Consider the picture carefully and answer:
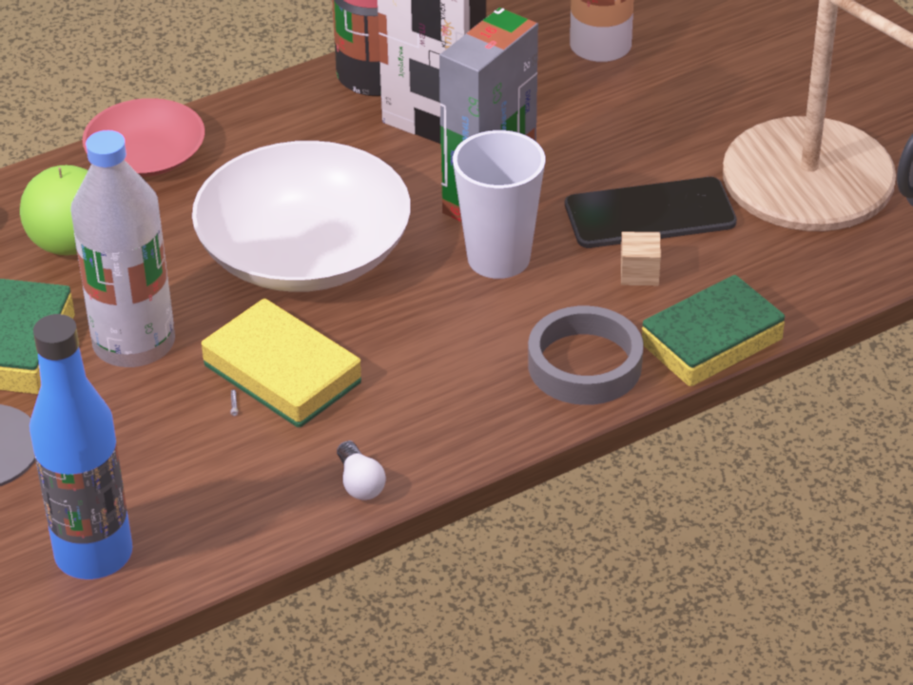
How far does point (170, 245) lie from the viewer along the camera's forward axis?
2050 mm

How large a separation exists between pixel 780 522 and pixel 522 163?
100.9cm

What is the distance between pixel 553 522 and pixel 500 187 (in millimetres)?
1006

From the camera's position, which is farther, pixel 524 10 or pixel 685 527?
pixel 685 527

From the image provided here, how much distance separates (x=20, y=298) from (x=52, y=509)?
0.288m

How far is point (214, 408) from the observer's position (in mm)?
1899

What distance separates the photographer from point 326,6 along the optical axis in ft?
12.111

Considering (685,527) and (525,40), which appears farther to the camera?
(685,527)

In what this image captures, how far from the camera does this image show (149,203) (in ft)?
6.075

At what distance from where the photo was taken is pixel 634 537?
2.851m

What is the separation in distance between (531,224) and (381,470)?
0.292 metres

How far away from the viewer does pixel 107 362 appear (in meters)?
1.940

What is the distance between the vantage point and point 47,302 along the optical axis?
1947 millimetres

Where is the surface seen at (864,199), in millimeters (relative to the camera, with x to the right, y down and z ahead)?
(363, -127, 2065)

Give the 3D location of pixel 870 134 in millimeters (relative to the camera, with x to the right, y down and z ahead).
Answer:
(384, -193, 2156)

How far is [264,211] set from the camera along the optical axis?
2.071 metres

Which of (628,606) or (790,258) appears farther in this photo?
(628,606)
